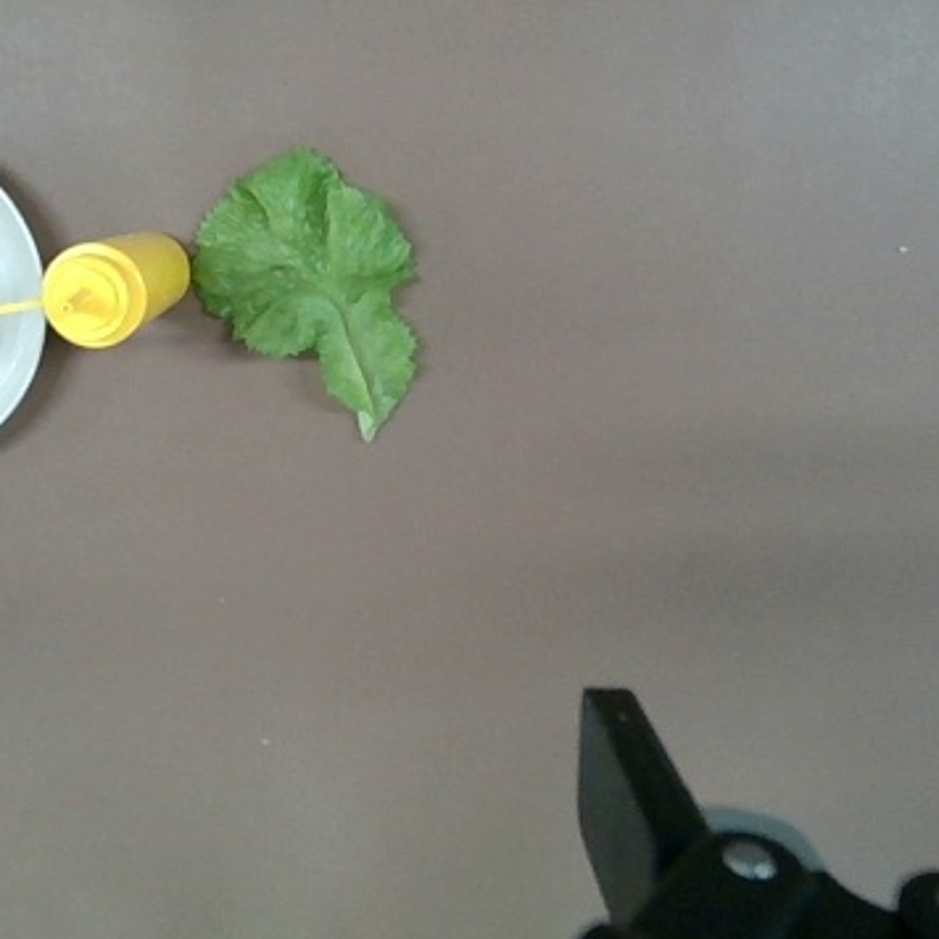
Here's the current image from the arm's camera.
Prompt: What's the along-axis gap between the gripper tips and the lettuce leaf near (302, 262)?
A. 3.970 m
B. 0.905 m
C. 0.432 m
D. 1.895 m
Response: C

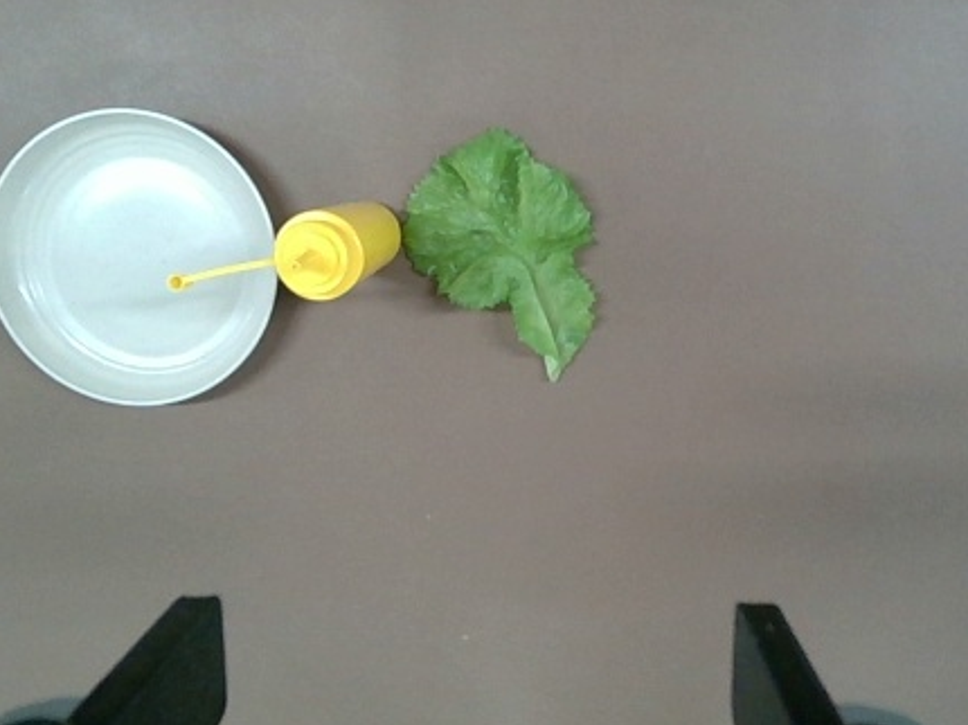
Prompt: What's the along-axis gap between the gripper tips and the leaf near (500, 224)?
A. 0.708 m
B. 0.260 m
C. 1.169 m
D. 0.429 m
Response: D

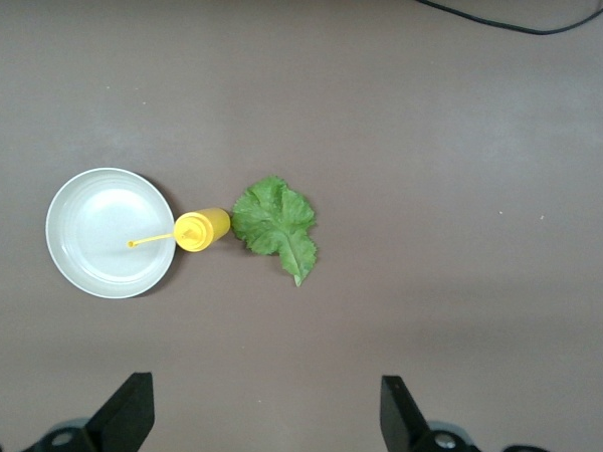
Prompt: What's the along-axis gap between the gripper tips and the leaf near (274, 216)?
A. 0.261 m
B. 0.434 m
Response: B

